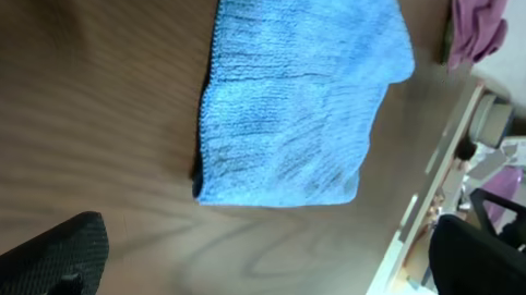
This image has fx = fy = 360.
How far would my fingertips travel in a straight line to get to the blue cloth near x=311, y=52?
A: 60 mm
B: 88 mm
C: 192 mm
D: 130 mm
C
